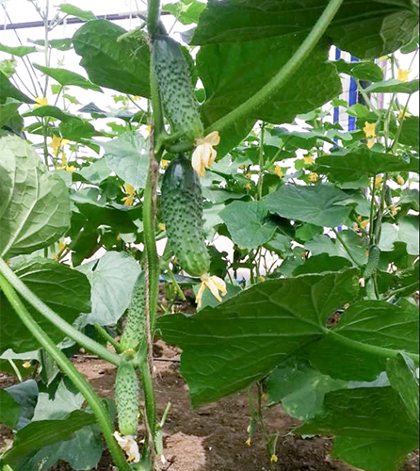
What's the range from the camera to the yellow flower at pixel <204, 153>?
Roughly 765 mm from the viewpoint.
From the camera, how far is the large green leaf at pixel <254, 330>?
About 937 mm.
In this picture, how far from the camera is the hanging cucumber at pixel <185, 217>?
The camera is 823 mm from the hanging cucumber at pixel <185, 217>.
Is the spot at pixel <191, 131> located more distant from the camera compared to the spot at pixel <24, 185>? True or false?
false
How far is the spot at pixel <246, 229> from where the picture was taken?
Somewhere near 1304 mm.
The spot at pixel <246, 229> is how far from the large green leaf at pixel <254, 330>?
About 380 mm apart.
